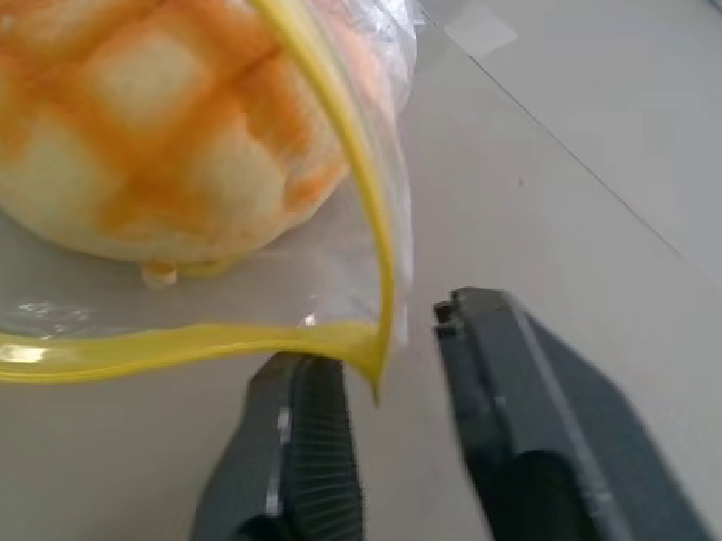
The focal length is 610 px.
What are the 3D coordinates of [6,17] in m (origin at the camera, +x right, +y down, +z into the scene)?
(-0.054, -0.039, 0.091)

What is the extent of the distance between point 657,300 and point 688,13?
0.17 metres

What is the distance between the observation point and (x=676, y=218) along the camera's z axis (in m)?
0.20

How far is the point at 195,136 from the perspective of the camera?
0.10 metres

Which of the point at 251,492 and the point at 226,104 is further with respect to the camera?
the point at 226,104

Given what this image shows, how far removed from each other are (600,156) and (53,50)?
0.17m

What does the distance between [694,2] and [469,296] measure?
0.28 m

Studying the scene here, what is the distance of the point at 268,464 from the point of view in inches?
2.62

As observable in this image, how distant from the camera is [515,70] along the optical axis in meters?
0.22

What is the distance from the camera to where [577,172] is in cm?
20.0

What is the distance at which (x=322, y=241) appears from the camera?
0.13 metres

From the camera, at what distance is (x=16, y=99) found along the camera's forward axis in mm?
93

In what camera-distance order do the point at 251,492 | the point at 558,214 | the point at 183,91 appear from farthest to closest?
the point at 558,214
the point at 183,91
the point at 251,492

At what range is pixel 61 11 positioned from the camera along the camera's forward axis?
0.09 meters

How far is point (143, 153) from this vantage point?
0.10 metres

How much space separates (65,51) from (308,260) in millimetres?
60

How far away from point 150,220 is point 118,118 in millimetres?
17

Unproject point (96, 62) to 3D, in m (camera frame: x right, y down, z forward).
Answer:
(-0.039, -0.031, 0.089)

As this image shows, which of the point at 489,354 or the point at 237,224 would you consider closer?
the point at 489,354

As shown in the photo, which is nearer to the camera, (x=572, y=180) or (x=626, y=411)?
(x=626, y=411)

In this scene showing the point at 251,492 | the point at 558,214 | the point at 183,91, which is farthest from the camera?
the point at 558,214

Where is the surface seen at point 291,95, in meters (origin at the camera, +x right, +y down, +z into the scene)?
(-0.012, -0.029, 0.102)
